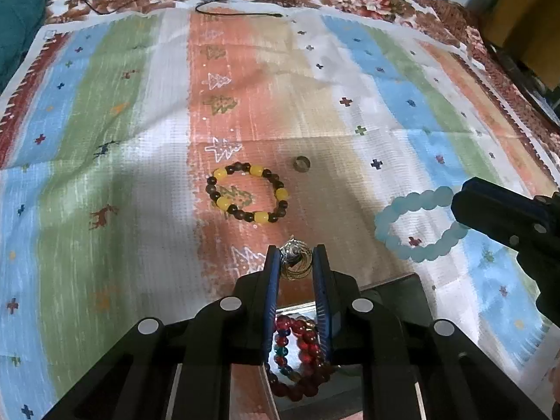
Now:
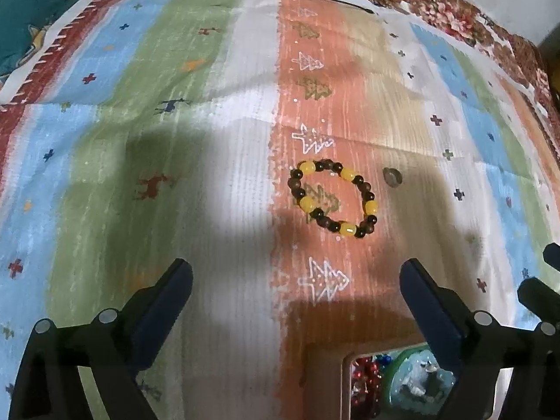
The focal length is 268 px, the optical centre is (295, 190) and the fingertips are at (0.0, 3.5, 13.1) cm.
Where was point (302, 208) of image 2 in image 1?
[219, 208]
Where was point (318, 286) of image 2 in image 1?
[242, 268]
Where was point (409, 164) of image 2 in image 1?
[319, 148]
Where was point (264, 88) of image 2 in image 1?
[177, 114]
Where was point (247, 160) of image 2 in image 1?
[170, 178]
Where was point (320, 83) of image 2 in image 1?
[225, 98]
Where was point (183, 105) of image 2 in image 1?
[114, 146]
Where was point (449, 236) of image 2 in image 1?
[370, 204]
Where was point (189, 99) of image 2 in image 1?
[118, 139]
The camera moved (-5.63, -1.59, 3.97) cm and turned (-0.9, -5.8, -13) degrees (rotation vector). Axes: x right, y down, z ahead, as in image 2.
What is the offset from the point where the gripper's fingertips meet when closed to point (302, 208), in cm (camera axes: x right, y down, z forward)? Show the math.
In image 1: (219, 208)
Lens distortion: small
Corrected for the turn = (219, 208) rotated by (0.9, 5.8, 13) degrees = (246, 189)
Parallax in x = 246 - 302 = -56 px
Pixels from centre = 246 - 295 = -49 px
Depth = (focal length × move right - pixels from centre × move ahead) / parallax = (268 × (-5.63) - (-49) × 3.97) / (-56) = (-1508.84 - (-194.53)) / (-56) = -1314.31 / (-56) = 23.5 cm
Right of the camera = (x - centre x) × depth / focal length = (302 - 295) × 23.5 / 268 = 0.6 cm
Down from the camera = (y - centre y) × depth / focal length = (208 - 190) × 23.5 / 268 = 1.6 cm
From the fingertips = (right, down, depth) - fingertips = (0.6, 1.6, 23.5) - (0.0, 3.5, 13.1) = (0.6, -1.9, 10.4) cm
Between the fingers? no
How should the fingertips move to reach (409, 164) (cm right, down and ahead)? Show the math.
In image 1: (319, 148)
Lens distortion: too large to triangulate
Depth ≈ 28.8 cm
Right of the camera ≈ 13.1 cm
Down from the camera ≈ -3.0 cm
From the fingertips = (right, down, depth) - fingertips = (13.1, -3.0, 28.8) - (0.0, 3.5, 13.1) = (13.1, -6.5, 15.7) cm
Between the fingers? no
